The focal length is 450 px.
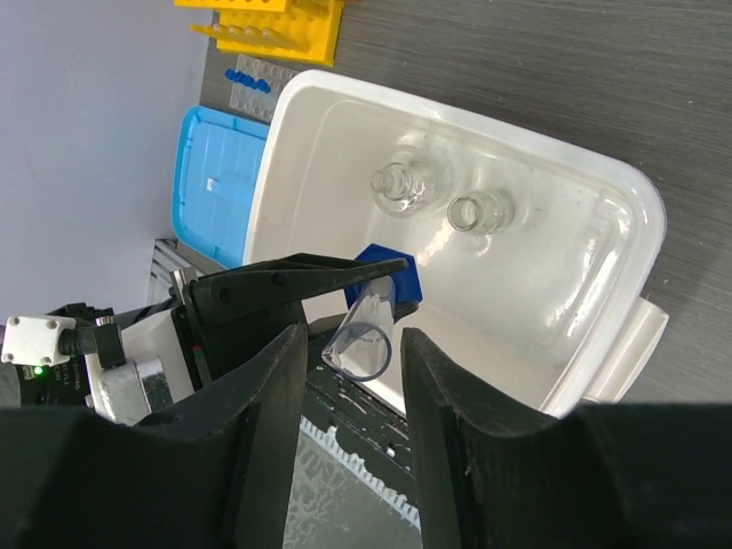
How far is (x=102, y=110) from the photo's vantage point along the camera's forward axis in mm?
714

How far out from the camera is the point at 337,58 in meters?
0.58

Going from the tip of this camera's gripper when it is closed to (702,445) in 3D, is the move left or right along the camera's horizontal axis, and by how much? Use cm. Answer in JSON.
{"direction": "right", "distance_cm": 2.8}

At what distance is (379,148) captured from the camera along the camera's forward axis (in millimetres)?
524

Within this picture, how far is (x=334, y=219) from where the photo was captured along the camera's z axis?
52.9cm

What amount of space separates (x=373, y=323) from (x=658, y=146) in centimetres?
34.3

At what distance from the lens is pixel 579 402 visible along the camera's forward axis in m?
0.29

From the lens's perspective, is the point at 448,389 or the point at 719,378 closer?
the point at 448,389

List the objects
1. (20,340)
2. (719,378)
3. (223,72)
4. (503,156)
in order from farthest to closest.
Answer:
(223,72) > (503,156) > (719,378) > (20,340)

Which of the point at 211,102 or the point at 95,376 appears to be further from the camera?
the point at 211,102

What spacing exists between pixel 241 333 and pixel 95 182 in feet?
2.22

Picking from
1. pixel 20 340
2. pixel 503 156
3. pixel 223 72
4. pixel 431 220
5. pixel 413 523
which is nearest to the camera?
pixel 20 340

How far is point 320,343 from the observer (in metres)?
0.25

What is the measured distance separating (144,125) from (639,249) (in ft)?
2.58

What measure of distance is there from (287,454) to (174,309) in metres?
0.14

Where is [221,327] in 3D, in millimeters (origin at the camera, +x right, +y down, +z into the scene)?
(-70, 24, 228)

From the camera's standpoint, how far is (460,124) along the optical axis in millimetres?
311

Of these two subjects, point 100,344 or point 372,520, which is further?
point 372,520

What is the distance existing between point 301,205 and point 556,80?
28.2 cm

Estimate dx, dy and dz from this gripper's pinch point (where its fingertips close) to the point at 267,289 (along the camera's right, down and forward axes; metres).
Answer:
(-0.046, -0.012, 0.085)

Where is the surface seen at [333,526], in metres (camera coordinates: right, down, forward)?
(-0.041, 0.384, 0.693)

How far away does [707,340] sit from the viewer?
38.6 cm

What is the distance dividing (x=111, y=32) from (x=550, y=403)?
2.544 feet

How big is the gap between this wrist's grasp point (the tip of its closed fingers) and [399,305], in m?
0.13

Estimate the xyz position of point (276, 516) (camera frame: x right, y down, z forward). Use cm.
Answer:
(-1.7, 4.9, 9.2)

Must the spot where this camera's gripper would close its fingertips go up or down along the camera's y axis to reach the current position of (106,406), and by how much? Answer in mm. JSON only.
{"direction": "down", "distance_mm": 31}

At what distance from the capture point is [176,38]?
29.36 inches
